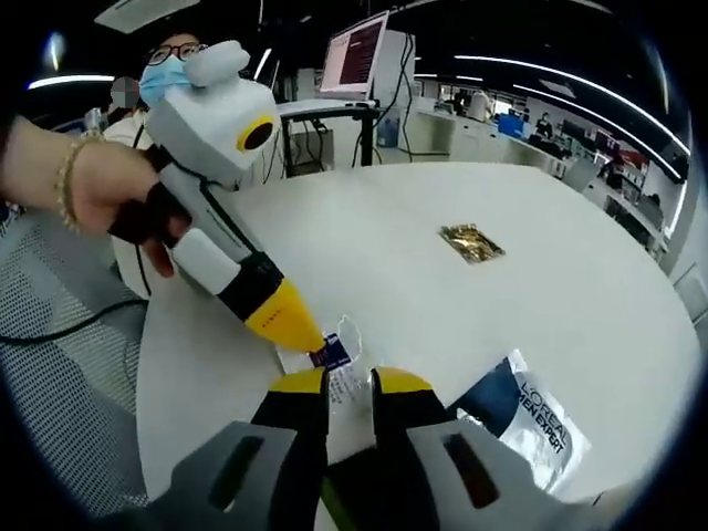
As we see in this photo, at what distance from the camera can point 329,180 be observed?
0.38m

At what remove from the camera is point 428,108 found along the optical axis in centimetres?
278.6

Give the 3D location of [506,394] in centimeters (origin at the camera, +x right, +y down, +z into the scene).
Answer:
(10.1, 8.4, 11.1)

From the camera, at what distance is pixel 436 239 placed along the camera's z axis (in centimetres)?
25.0

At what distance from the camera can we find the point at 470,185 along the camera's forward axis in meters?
0.40

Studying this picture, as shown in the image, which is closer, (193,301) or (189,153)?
(189,153)

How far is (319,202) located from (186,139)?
241 mm

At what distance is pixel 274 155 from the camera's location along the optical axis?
1553 mm

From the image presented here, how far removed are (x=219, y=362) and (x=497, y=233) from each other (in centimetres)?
33.1

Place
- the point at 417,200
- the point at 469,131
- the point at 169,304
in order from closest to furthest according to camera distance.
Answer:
the point at 169,304 < the point at 417,200 < the point at 469,131

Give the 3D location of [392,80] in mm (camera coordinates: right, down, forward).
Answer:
(737, -3322, 3159)

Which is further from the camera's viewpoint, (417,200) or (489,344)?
(417,200)

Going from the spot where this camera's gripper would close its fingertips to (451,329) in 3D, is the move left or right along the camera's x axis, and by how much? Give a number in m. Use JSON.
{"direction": "right", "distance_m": 0.064}

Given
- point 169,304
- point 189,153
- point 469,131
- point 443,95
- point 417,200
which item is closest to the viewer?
point 189,153

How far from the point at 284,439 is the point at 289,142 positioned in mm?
1609

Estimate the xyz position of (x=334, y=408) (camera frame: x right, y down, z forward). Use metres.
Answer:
(-0.009, 0.083, 0.118)

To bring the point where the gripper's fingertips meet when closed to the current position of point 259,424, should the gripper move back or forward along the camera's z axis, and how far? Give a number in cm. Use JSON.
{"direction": "back", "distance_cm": 7.0}

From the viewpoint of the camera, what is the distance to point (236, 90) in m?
0.09

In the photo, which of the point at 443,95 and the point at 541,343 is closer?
the point at 541,343

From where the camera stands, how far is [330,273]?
208 mm

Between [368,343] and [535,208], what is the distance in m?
0.44

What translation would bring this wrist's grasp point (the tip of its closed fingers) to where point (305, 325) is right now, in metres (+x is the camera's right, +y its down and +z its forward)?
(-0.035, -0.023, -0.006)

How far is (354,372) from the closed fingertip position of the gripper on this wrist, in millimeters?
18

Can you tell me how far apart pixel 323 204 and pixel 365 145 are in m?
0.44

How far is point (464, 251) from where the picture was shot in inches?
9.13

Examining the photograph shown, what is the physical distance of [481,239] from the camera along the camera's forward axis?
25.1 cm

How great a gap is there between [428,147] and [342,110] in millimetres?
3447
